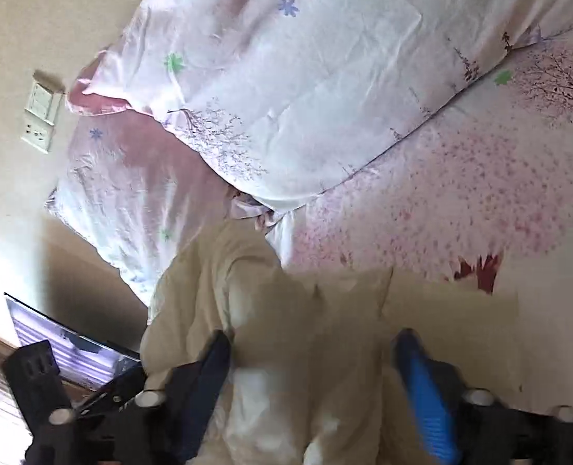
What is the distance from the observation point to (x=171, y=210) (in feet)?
1.491

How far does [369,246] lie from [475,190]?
0.104 meters

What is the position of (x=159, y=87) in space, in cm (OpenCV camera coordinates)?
(-13.1, -14.9, 28.7)

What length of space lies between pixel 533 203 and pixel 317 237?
223 millimetres

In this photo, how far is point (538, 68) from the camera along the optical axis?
196mm

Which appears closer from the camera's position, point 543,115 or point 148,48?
point 543,115

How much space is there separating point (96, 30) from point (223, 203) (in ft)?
1.136

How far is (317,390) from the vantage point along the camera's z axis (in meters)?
0.111

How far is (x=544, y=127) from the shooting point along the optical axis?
17.6 centimetres

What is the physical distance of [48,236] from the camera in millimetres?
732

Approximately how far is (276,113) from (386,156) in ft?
0.396

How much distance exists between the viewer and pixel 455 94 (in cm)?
25.4

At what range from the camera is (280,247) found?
404 mm

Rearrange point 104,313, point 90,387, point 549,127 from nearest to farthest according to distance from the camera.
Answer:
1. point 549,127
2. point 104,313
3. point 90,387

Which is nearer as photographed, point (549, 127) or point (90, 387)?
point (549, 127)

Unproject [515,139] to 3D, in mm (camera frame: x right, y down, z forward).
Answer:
(175, -77, 195)

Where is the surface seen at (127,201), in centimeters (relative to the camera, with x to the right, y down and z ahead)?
(-25.0, -5.2, 46.0)

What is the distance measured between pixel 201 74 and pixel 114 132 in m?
0.215

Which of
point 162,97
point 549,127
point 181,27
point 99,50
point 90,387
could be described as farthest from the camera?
point 90,387

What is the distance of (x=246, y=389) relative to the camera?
0.113m

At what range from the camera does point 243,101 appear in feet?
0.974

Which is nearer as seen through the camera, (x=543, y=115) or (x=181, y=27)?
(x=543, y=115)

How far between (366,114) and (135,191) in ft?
1.147
